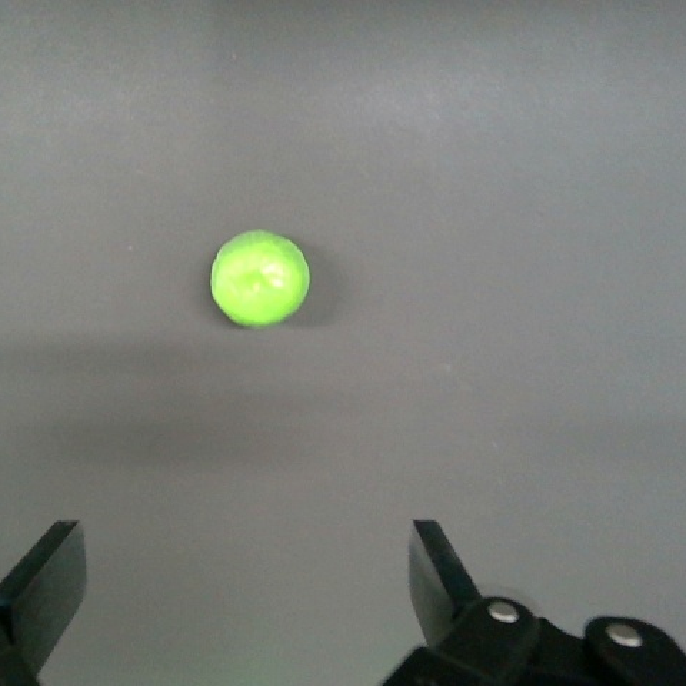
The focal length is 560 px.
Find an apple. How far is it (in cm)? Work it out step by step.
Pixel: (262, 279)
Edge pixels: (210, 279), (309, 279)
Size in pixels = 309 - 210 = 99 px
Actual size: about 7.4 cm
Depth = focal length * actual size / size in pixels = 560 * 7.4 / 99 = 41.9 cm
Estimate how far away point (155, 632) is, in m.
0.575
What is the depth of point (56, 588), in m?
0.132
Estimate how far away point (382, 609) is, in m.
0.552
